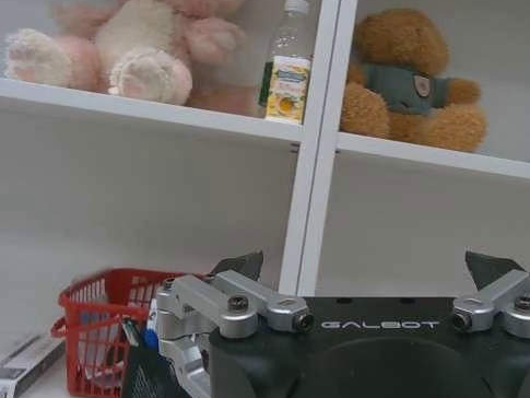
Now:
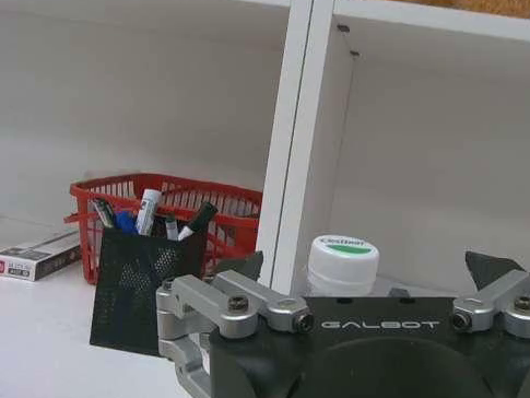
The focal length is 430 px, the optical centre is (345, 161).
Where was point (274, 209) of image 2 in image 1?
hidden
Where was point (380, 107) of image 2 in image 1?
[343, 199]
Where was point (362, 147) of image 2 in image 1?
[327, 234]
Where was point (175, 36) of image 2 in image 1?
[148, 133]
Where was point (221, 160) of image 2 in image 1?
[193, 251]
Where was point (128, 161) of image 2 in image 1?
[93, 255]
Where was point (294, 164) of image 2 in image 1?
[304, 273]
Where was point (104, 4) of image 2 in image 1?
[100, 118]
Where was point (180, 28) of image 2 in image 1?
[163, 132]
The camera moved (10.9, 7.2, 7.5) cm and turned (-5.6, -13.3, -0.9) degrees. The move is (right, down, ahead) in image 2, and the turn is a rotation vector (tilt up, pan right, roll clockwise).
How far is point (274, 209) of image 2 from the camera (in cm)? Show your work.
Match in image 1: hidden, so can't triangulate
Depth by eye ≈ 39.4 cm
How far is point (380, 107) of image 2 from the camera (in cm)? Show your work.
Match in image 1: (343, 199)
Lens distortion: small
Corrected for the turn = (343, 199) rotated by (5.6, 13.3, 0.9) degrees = (444, 158)
Disparity in x = 444 − 380 = 64 px
Pixels from centre = 444 − 345 = 99 px
Depth = (focal length × move right − pixels from centre × move ahead) / disparity = (430 × 10.9 − 99 × 7.5) / 64 = (4687 − 742.5) / 64 = 3944.5 / 64 = 61.6 cm
